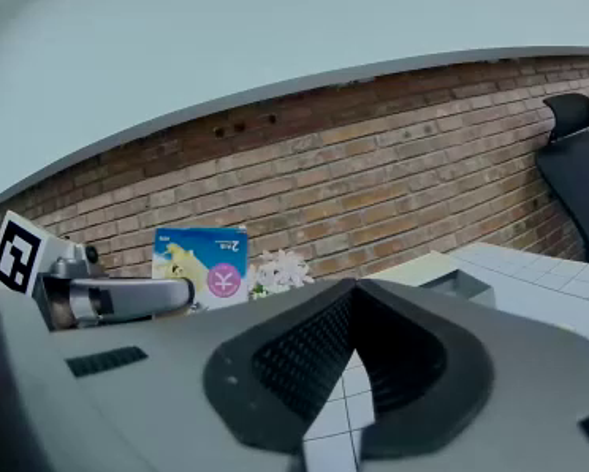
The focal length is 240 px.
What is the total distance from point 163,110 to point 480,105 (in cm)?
117.3

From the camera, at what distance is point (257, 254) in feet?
2.769

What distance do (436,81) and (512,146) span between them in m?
0.423

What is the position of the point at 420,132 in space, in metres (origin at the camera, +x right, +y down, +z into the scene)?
(0.442, -0.356, 0.710)

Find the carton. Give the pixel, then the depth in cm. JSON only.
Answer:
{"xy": [203, 265], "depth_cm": 22.7}

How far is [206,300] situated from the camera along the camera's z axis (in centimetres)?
22.0

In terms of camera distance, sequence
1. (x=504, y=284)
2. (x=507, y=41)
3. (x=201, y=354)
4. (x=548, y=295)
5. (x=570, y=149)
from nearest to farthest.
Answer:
(x=201, y=354)
(x=548, y=295)
(x=504, y=284)
(x=507, y=41)
(x=570, y=149)

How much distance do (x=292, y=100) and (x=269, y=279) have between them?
595mm

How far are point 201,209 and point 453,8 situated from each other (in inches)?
47.84

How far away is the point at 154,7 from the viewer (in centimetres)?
64.1

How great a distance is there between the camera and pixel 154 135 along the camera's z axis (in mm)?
855

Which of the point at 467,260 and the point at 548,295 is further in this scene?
the point at 467,260

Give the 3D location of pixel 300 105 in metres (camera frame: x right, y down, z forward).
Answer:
(0.004, -0.452, 0.760)

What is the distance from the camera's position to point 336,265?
81.1 cm

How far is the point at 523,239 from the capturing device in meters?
0.701

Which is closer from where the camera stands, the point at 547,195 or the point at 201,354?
the point at 201,354

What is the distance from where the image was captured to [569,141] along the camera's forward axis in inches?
21.09

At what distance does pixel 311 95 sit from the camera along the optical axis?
750 mm
